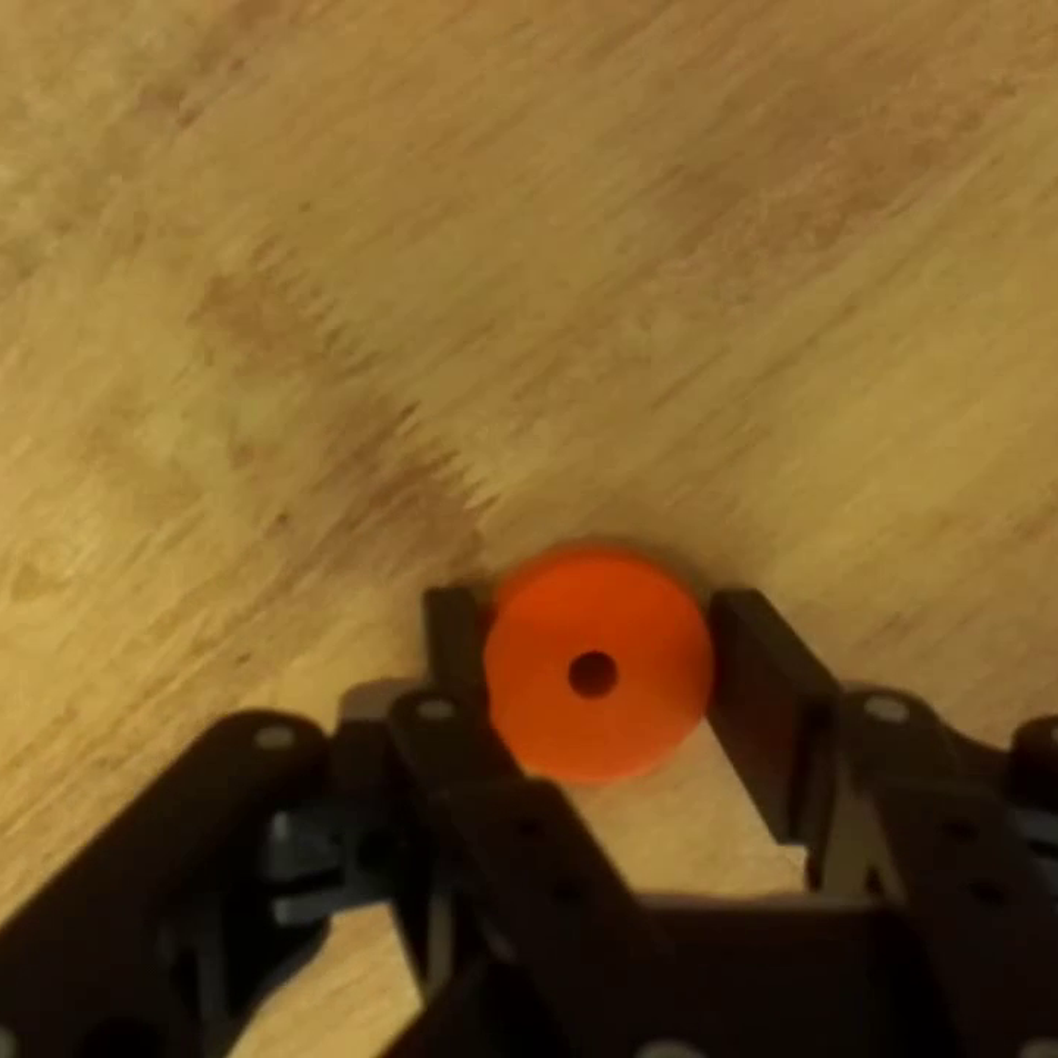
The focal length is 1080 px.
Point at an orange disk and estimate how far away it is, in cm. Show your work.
Pixel: (613, 726)
Edges: (586, 541), (611, 782)
Size in the image = √((611 - 586)² + (782 - 541)²) = 242 px
Physical size ≈ 3.7 cm
Distance from the camera = focal length × physical size / size in the image = 1080 × 3.7 / 242 = 16.5 cm
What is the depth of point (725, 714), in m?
0.161
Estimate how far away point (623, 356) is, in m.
0.163
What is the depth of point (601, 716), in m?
0.165
